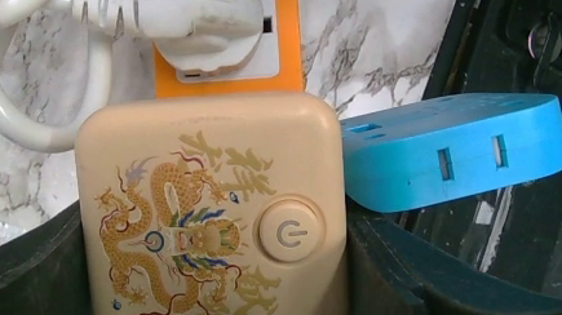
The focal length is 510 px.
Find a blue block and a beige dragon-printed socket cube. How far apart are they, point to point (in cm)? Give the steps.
Blue block: at (455, 154), depth ≈ 11.1 cm
Beige dragon-printed socket cube: at (209, 225), depth ≈ 10.3 cm
Offset in the image plane ≈ 5.5 cm
Depth offset = 11.1 − 10.3 = 0.8 cm
Distance = √(offset in the image plane² + depth offset²) = √(5.5² + 0.8²) = 5.6 cm
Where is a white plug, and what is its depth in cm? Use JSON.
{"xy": [203, 18], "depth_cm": 13.6}
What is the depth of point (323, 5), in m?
0.310
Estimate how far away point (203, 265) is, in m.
0.104
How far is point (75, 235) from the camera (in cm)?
10.6
